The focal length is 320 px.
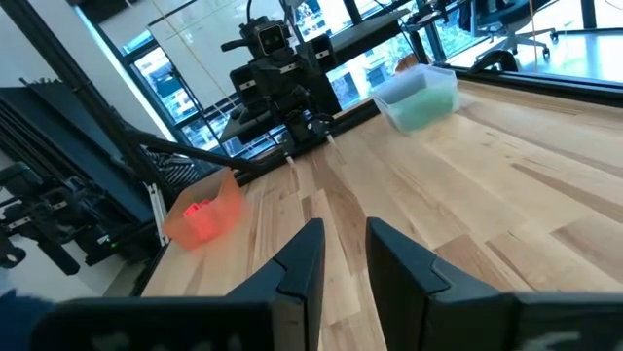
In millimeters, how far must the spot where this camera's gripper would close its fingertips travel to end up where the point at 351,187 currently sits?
408

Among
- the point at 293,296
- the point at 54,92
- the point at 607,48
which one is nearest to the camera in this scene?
the point at 293,296

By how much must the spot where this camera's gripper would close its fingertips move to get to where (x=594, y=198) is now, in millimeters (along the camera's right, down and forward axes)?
(242, 1, 176)

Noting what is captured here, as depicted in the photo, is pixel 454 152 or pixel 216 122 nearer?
pixel 454 152

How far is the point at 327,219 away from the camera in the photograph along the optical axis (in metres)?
0.47

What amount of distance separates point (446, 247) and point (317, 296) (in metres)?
0.27

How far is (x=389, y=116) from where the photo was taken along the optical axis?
0.59 meters

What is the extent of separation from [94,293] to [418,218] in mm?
3304

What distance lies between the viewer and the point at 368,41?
1078 millimetres

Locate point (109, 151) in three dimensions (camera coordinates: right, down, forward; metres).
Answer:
(-1.805, -0.215, 2.722)

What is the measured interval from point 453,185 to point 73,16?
3.67 meters

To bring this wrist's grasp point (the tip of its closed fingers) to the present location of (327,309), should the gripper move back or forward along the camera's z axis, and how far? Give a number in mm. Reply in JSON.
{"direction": "forward", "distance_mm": 213}

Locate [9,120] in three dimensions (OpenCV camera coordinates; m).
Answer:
(-2.178, -0.395, 2.214)

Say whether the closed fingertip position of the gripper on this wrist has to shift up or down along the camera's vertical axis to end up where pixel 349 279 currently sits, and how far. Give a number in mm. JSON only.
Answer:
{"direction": "down", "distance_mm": 93}

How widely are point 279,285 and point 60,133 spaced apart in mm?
3161

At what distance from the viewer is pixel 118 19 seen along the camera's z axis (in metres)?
3.06

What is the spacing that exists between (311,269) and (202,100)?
3.47 m

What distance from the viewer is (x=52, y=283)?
2.51 meters

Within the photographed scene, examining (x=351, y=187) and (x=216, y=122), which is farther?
(x=216, y=122)

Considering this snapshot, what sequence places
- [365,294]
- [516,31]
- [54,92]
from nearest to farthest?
1. [365,294]
2. [54,92]
3. [516,31]

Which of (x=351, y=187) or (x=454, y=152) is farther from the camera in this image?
(x=351, y=187)

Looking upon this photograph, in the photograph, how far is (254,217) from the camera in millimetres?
591

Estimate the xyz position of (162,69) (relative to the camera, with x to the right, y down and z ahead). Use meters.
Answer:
(-1.626, -1.116, 3.288)

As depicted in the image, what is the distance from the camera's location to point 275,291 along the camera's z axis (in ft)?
0.20

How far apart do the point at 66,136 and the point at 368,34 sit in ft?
8.57

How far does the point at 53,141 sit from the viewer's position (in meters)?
2.36

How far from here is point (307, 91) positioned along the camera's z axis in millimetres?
706
